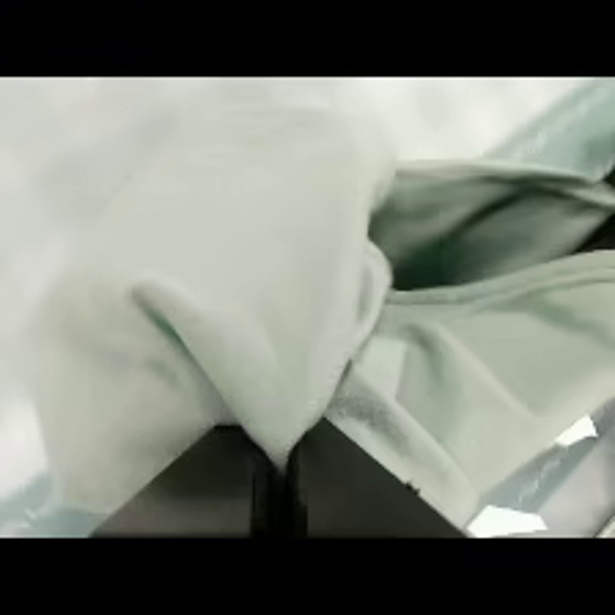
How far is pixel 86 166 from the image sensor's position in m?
0.440

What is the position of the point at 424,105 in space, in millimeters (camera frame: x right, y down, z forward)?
(117, -181, 561)

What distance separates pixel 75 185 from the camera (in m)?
0.436

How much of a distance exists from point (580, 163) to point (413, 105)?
7.58 inches

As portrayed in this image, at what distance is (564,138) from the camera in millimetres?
626

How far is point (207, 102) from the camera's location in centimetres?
47.7

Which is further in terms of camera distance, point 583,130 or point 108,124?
point 583,130

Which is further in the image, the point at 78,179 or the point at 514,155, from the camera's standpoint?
the point at 514,155

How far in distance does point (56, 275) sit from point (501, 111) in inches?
16.32

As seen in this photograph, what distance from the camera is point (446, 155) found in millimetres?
565

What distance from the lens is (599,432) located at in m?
0.593

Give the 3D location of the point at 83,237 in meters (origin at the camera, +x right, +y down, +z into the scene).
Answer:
(-0.134, -0.053, 0.437)

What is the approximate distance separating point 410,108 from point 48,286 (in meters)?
0.329

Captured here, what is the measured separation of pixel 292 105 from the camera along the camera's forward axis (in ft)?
1.661

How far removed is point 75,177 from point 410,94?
11.38 inches

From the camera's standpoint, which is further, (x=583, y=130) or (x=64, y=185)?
(x=583, y=130)

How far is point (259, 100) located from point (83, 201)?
156 mm

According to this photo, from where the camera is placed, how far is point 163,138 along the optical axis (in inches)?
18.30

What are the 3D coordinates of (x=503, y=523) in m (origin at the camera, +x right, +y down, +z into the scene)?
(0.177, 0.167, 0.538)

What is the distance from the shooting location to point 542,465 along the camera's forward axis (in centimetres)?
56.5

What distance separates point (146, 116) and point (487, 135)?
0.305 metres
